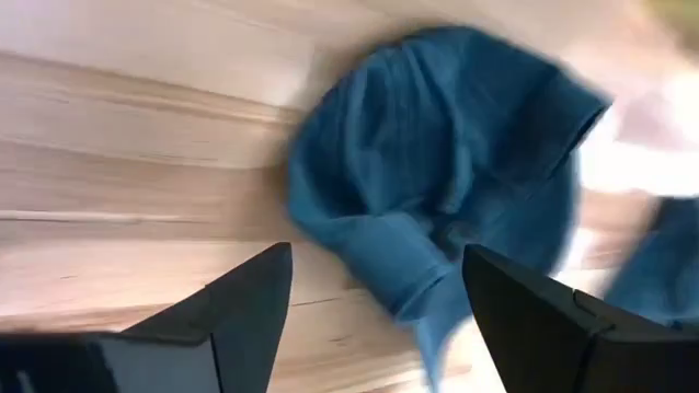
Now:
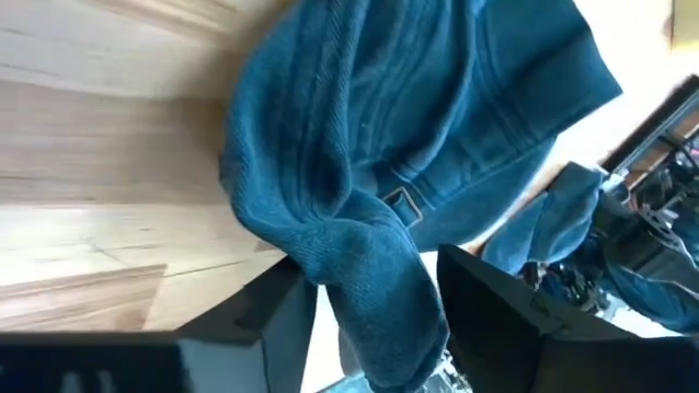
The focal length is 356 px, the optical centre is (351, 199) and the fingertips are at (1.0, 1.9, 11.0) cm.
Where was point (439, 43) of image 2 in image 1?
[425, 104]
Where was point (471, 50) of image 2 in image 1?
[453, 106]
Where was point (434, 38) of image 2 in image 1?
[419, 102]
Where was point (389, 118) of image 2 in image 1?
[419, 164]
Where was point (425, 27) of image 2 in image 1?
[409, 96]
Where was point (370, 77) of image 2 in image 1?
[388, 134]
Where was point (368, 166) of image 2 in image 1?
[417, 205]
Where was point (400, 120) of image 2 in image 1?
[428, 165]
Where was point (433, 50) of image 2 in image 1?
[422, 110]
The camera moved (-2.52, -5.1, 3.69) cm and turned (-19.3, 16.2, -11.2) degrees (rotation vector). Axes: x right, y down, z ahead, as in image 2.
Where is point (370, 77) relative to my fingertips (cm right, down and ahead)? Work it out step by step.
Match in image 1: (388, 134)
Lens distortion: small
Without the rotation = (388, 134) rotated by (19.3, -16.2, 11.2) degrees = (311, -5)
Shift in y = -5 − 77 = -82 px
Pixels from centre = -5 − 199 = -204 px
Depth = (focal length × move down − pixels from centre × move ahead) / shift = (356 × (-5.1) − (-204) × 3.69) / (-82) = (-1815.6 − (-752.76)) / (-82) = -1062.84 / (-82) = 13.0 cm
Right of the camera = (x − centre x) × depth / focal length = (370 − 351) × 13.0 / 356 = 0.7 cm
Down from the camera = (y − centre y) × depth / focal length = (77 − 199) × 13.0 / 356 = -4.5 cm
From the fingertips = (right, down, depth) − fingertips = (0.7, -4.5, 13.0) − (1.0, 1.9, 11.0) = (-0.3, -6.4, 2.0) cm
Between the fingers? no
